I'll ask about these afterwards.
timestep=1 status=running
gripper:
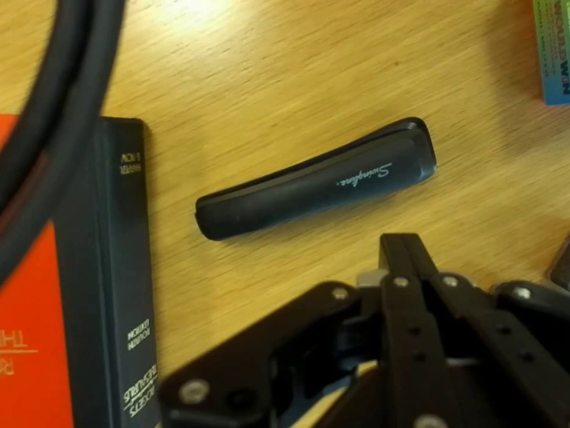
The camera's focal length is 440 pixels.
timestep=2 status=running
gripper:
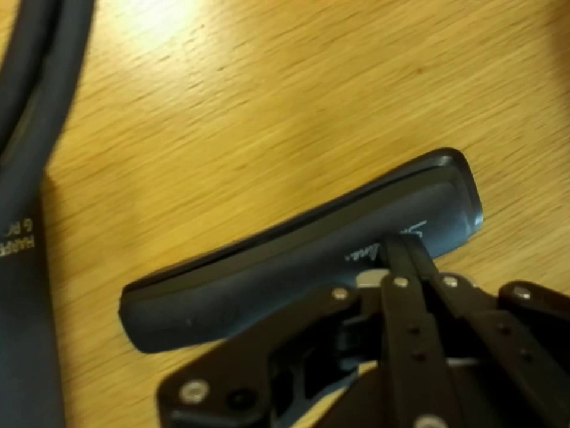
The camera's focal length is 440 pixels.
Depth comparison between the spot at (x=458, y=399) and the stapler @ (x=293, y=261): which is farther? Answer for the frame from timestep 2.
stapler @ (x=293, y=261)
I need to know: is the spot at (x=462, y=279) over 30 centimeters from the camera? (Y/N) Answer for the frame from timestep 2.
N
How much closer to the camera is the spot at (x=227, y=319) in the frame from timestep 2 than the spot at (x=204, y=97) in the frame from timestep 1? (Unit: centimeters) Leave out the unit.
13.5
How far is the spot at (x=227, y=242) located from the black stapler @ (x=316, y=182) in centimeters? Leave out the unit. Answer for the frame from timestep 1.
9.5
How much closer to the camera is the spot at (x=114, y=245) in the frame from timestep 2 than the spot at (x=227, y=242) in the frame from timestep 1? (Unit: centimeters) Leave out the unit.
11.5
